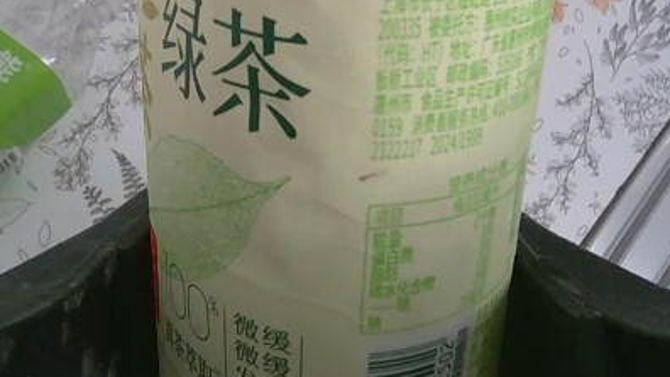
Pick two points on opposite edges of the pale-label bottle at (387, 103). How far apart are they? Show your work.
Physical size ≈ 5.0 cm
Edge pixels: (144, 103), (537, 103)
Apparent size = 537 − 144 = 393 px
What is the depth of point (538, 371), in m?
0.08
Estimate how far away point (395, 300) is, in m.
0.08
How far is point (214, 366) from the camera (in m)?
0.09
